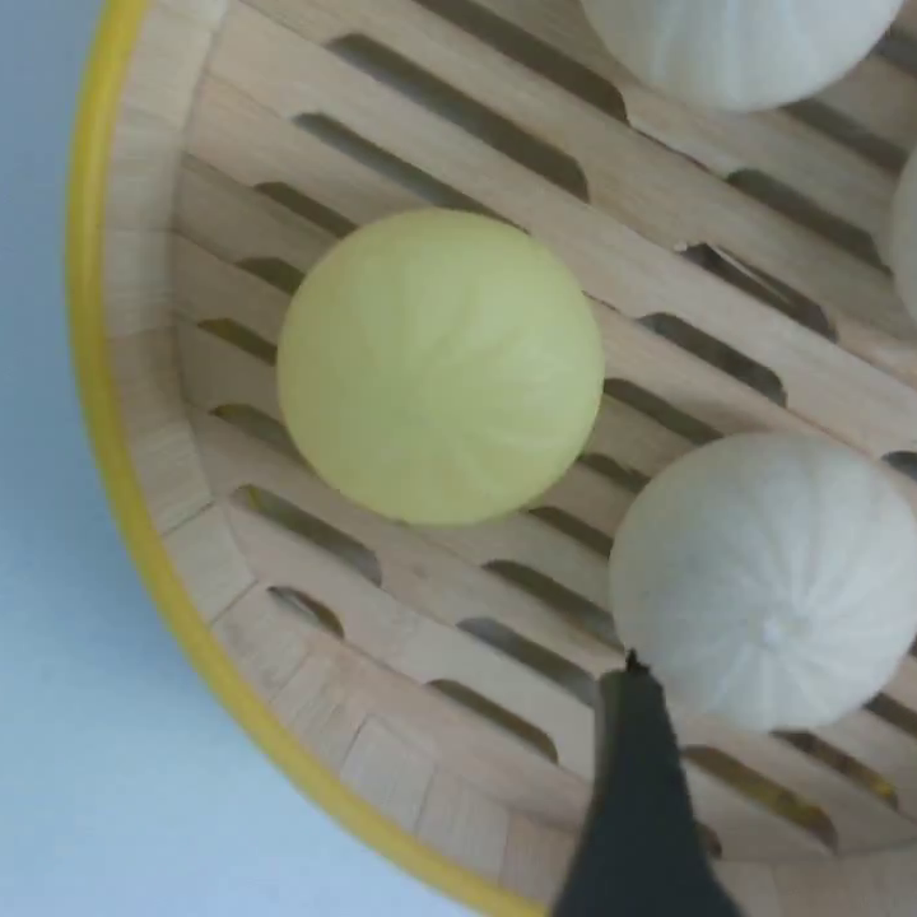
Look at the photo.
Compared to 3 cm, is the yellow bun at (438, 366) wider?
Yes
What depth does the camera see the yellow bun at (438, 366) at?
18.4 cm
